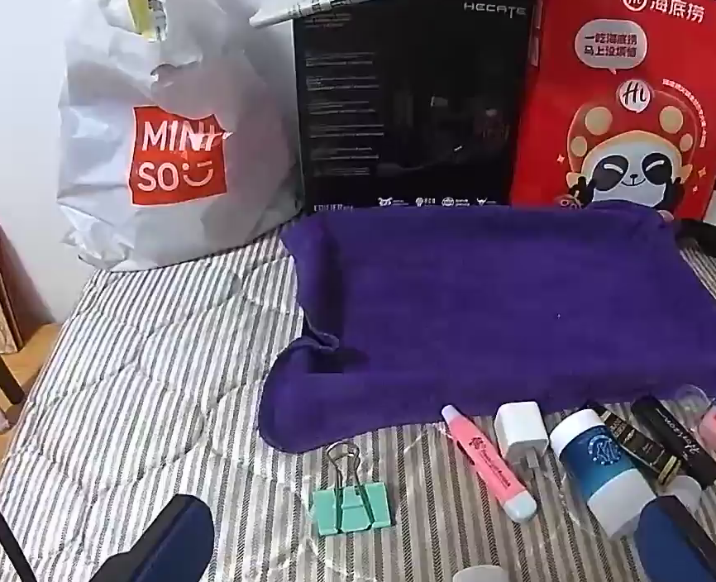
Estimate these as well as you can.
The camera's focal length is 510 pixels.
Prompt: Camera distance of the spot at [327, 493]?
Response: Around 26.9cm.

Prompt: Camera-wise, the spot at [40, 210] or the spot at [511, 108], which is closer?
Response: The spot at [511, 108].

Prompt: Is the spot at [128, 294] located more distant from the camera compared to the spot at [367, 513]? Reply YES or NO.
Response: YES.

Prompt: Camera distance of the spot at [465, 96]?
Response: Around 43.6cm.

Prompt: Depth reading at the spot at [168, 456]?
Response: Around 30.7cm.

